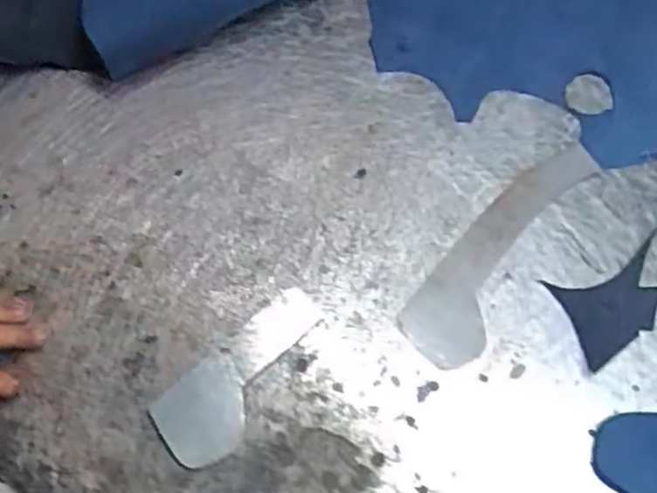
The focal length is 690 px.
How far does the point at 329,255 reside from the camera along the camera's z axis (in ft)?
1.797

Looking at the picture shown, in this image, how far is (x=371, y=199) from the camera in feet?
1.869

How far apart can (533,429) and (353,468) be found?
5.16 inches

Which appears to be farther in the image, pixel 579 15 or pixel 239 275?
pixel 579 15

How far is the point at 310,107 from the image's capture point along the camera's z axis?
0.611 metres

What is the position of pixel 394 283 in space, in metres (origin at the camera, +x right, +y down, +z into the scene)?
(0.052, 0.029, 0.541)

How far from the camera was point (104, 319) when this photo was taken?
52.8 cm

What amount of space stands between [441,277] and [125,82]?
0.329m

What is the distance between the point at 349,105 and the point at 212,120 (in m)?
0.120

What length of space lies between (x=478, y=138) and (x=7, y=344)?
40.4 cm

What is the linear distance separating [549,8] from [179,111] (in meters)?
0.372

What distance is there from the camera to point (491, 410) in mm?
500

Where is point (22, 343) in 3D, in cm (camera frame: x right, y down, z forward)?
(-22.0, 7.0, 49.7)

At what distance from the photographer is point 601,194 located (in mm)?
576

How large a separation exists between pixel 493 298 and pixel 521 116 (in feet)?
0.564

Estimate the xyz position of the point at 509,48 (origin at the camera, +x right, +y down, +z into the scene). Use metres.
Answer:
(0.181, -0.198, 0.693)

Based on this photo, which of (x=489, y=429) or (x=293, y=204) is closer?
(x=489, y=429)

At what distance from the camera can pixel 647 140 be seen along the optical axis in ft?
2.061

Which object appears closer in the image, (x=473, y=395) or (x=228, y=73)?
(x=473, y=395)

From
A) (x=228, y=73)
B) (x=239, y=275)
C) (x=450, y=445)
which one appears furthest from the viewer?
(x=228, y=73)

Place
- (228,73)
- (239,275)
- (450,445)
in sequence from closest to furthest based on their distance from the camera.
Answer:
(450,445) → (239,275) → (228,73)

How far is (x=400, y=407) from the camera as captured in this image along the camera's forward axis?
0.501 meters

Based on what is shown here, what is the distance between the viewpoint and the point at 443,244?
1.816 ft
